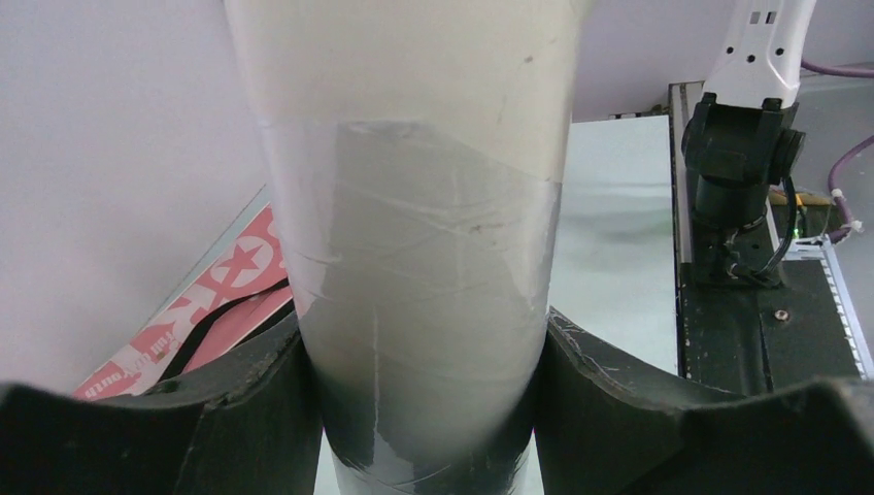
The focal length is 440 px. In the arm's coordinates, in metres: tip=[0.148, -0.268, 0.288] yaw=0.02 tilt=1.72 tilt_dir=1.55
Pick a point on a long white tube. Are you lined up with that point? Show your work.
Long white tube: at (410, 92)
Going straight down, the gripper lands: below the image
Error right in the image ≈ 0.024 m
Error up in the image ≈ -0.040 m (as if seen from straight overhead; perspective puts the point's pixel above the landing spot)
Image right, in the arm's axes = (cos(yaw), sin(yaw)) = (cos(0.02), sin(0.02)) = (1.000, 0.020)
Image up, in the arm's axes = (-sin(yaw), cos(yaw)) = (-0.020, 1.000)
Move = error right × image right + error up × image up = 0.024 × (1.000, 0.020) + (-0.040) × (-0.020, 1.000) = (0.025, -0.040) m
New position = tip + move = (0.148, -0.268) + (0.025, -0.040) = (0.173, -0.308) m
Distance to move = √(0.025² + (-0.040)²) = 0.047 m
Lined up (within 0.02 m)? 0.047 ≥ 0.02, so no
